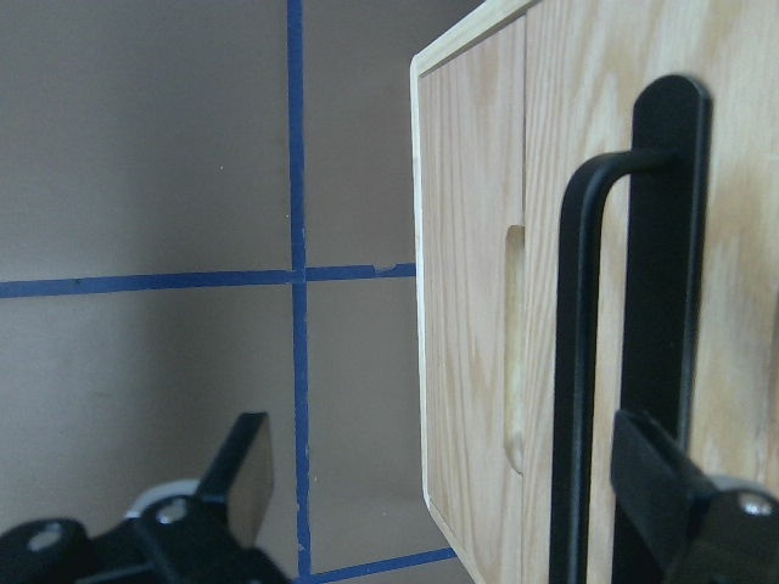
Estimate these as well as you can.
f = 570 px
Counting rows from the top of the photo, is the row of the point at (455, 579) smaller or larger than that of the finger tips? Larger.
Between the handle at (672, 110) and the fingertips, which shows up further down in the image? The fingertips.
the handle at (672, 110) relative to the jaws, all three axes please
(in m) 0.070 meters right; 0.088 meters up; 0.032 meters forward.
